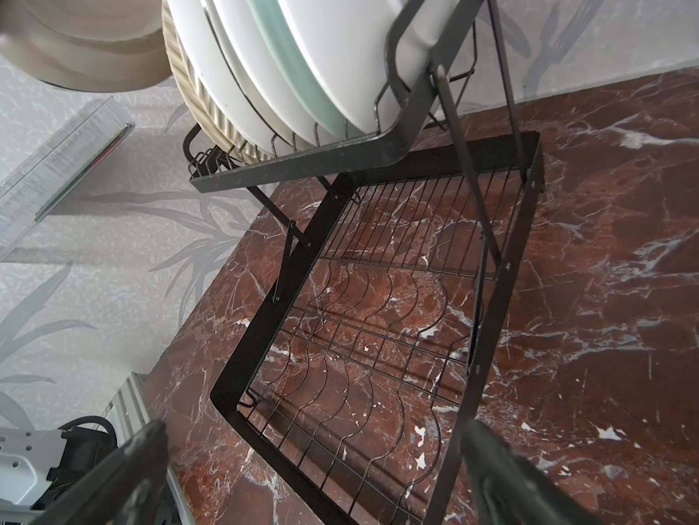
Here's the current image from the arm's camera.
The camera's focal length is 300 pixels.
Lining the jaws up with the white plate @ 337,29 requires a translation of 1.0 cm right and 11.7 cm up.
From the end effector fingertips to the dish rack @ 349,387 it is 28.6 cm.
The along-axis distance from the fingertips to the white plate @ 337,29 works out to 10.2 cm.
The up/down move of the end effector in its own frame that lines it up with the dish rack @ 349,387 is 20.0 cm down.
